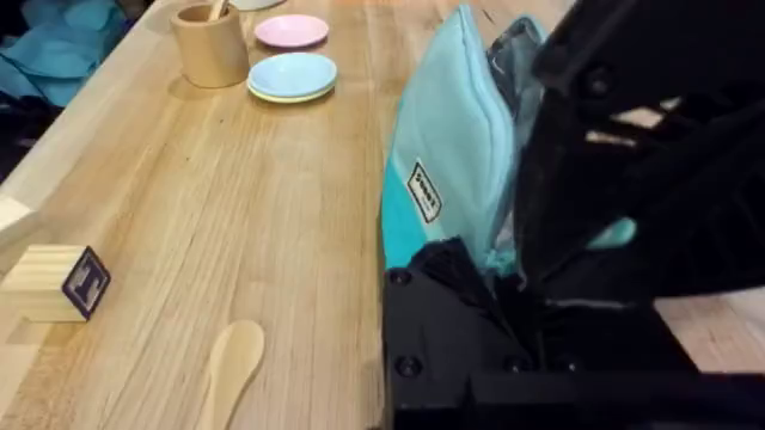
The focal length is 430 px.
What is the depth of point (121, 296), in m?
0.239
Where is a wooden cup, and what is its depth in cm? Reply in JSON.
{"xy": [210, 41], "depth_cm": 37.3}
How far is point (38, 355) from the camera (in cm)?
21.5
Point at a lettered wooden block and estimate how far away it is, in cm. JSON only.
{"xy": [54, 284], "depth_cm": 20.9}
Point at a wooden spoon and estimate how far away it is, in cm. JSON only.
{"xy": [240, 344], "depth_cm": 21.5}
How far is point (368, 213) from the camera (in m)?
0.287
